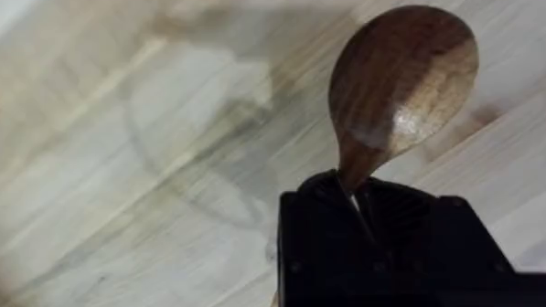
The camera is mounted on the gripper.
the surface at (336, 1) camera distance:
281mm
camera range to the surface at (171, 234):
339mm
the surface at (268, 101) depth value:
304mm
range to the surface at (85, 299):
359mm
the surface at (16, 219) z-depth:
336mm
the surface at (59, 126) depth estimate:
310mm
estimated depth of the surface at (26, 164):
320mm
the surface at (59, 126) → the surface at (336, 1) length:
274mm
